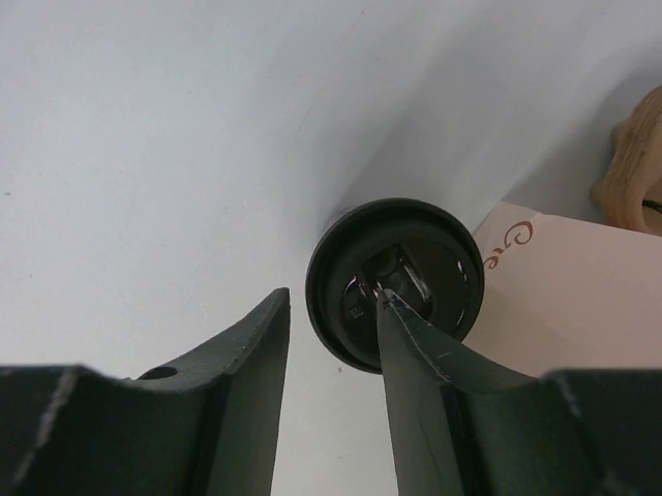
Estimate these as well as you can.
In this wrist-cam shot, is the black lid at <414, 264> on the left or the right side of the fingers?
right

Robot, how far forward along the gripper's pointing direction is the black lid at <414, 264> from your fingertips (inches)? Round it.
1 inch

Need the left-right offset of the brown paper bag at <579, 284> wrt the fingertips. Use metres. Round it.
right by 0.12 metres

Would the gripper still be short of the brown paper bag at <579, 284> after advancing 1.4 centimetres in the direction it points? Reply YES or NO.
YES

